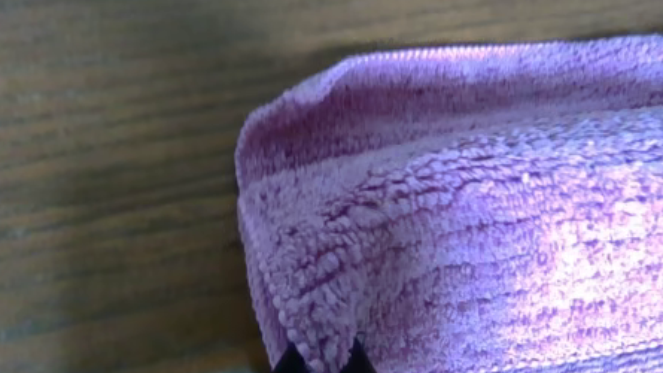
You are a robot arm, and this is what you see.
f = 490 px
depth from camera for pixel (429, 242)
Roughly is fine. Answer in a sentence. In this image, the depth of pixel (429, 242) is roughly 11 cm.
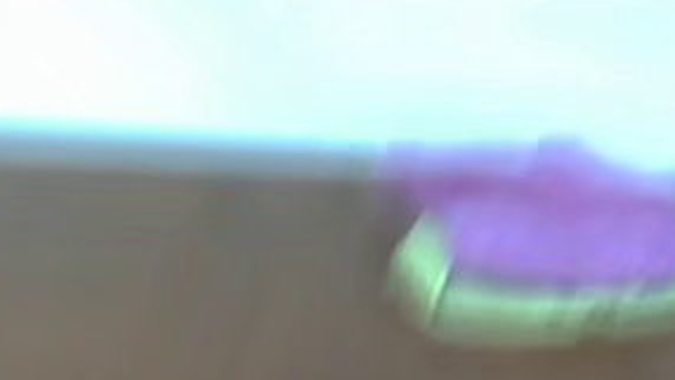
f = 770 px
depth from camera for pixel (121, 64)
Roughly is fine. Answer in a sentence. In this image, the depth of pixel (121, 64) is roughly 62 cm.
